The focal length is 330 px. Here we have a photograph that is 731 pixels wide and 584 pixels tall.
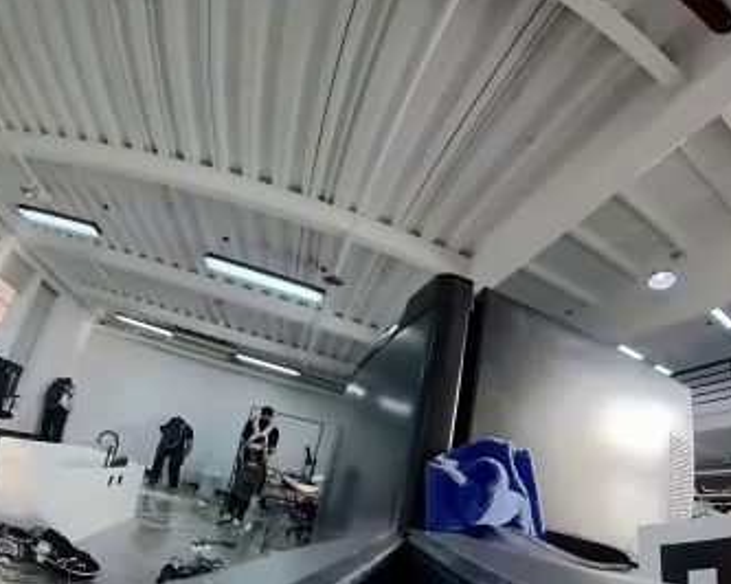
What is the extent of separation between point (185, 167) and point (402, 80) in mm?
1833

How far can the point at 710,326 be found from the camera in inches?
137.22

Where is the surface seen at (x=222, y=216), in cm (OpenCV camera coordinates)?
(-136.3, -75.7, 317.8)

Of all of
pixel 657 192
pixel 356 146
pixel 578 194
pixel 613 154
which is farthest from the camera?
pixel 657 192

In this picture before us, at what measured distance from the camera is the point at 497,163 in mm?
2032

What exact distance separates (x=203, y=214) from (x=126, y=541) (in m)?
3.104

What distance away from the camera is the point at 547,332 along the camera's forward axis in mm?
282

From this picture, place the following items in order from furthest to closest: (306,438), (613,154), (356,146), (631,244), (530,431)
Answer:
(306,438) > (631,244) > (356,146) > (613,154) > (530,431)

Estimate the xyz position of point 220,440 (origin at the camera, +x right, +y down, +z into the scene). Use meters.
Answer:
(-2.315, 2.198, 4.640)

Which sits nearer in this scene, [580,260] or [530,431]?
[530,431]

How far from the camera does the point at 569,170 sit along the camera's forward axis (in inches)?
70.82

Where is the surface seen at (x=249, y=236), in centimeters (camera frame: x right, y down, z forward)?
(-116.8, -58.5, 337.6)

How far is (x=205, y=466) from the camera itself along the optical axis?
176.54 inches

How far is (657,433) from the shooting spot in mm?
266

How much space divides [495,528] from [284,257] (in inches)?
141.60

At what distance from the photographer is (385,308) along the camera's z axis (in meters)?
4.024

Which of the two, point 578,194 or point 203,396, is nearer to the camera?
point 578,194

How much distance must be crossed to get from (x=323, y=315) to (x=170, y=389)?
2.822 meters

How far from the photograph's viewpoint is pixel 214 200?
299.6cm

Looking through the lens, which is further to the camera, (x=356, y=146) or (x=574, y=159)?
(x=356, y=146)

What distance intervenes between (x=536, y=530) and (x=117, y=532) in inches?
147.55

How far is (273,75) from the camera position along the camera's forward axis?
189.1 cm

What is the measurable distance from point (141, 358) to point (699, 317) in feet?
28.163
